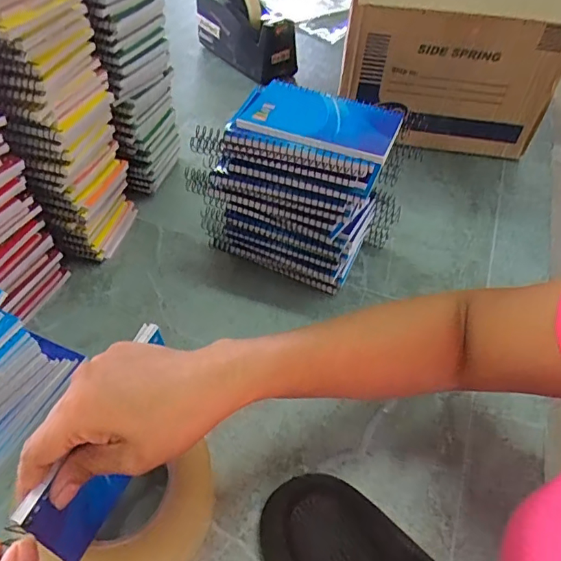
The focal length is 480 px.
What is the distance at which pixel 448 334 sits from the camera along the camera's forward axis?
31.9cm

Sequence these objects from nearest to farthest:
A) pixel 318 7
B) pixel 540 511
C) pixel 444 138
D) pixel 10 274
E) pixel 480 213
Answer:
pixel 540 511, pixel 10 274, pixel 480 213, pixel 444 138, pixel 318 7

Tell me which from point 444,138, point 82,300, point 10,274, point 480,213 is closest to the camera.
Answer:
point 10,274

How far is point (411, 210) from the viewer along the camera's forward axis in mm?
589

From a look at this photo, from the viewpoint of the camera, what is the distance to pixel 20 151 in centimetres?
43.7

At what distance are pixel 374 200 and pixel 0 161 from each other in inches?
13.38

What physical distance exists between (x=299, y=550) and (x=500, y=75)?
595mm

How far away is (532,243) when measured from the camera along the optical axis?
1.854 ft

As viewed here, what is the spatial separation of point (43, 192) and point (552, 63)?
620mm

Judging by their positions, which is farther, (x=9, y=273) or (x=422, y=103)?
(x=422, y=103)

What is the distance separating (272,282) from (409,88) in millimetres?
330

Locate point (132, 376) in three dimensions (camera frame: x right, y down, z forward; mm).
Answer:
(-76, 50, 246)

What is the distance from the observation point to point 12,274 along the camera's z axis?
442 millimetres

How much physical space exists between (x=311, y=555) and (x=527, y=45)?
0.601 m

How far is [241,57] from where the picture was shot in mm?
801

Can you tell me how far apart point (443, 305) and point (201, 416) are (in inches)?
7.45

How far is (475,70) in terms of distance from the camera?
612mm

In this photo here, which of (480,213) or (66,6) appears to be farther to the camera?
(480,213)

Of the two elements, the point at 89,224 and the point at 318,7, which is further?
the point at 318,7

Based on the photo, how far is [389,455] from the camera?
39.8 centimetres

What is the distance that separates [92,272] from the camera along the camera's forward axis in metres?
0.519

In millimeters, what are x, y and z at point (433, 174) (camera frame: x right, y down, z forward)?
(214, -149, 671)

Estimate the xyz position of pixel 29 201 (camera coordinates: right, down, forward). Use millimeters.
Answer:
(-227, -71, 432)
